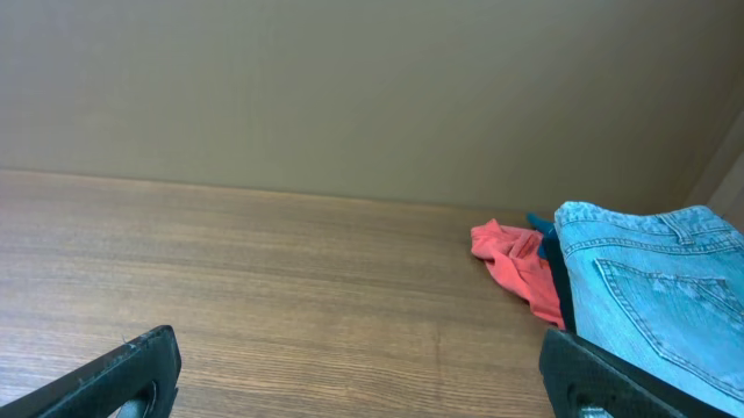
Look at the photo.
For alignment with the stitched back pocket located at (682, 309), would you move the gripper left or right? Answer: Right, I think.
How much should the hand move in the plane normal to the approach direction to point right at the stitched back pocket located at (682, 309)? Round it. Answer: The gripper should go 11 in right and 6 in down.
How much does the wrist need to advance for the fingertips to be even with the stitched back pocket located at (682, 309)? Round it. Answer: Approx. 8 in.
